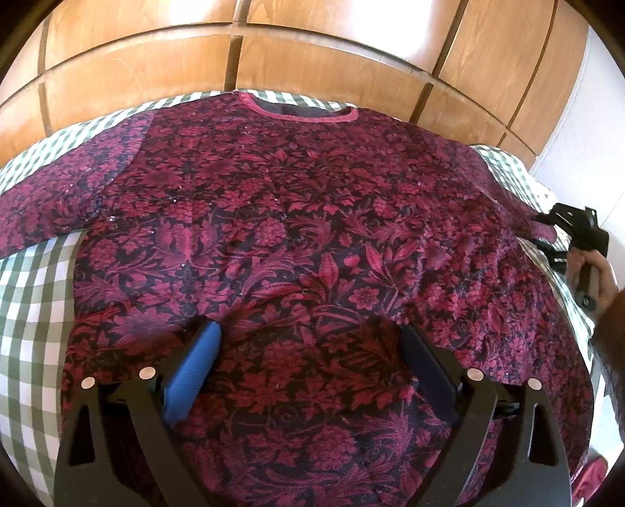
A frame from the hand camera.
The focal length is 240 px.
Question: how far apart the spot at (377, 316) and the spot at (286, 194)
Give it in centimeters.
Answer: 9.1 cm

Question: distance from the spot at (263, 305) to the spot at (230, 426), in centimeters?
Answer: 5.5 cm

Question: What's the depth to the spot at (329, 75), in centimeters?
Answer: 30.9 cm

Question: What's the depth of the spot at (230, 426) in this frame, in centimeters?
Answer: 7.0 cm

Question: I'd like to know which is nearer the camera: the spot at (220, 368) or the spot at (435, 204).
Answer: The spot at (220, 368)

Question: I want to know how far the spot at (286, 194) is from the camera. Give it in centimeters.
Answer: 14.7 cm

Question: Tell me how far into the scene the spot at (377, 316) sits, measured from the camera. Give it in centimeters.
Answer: 11.1 cm

